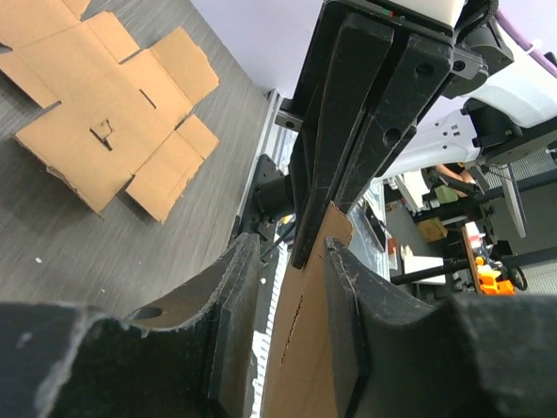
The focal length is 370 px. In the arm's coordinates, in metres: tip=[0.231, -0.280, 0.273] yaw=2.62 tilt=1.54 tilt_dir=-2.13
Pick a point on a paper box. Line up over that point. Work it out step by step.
Paper box: pixel (116, 128)
Spot straight below the gripper: (6, 344)
Gap right in the image ≈ 0.011 m
Gap up in the image ≈ 0.236 m
Image right, in the arm's axes = (cos(yaw), sin(yaw)) = (cos(2.62), sin(2.62)) = (-0.867, 0.498)
Image up, in the arm's axes = (-sin(yaw), cos(yaw)) = (-0.498, -0.867)
Move = gap right · image right + gap up · image up = 0.011 · (-0.867, 0.498) + 0.236 · (-0.498, -0.867) = (-0.127, -0.199) m
New position = tip + move = (0.231, -0.280) + (-0.127, -0.199) = (0.104, -0.479) m
Length of the move = √((-0.127)² + (-0.199)²) = 0.236 m
Lined up before the move (within 0.02 m)? 0.236 ≥ 0.02, so no
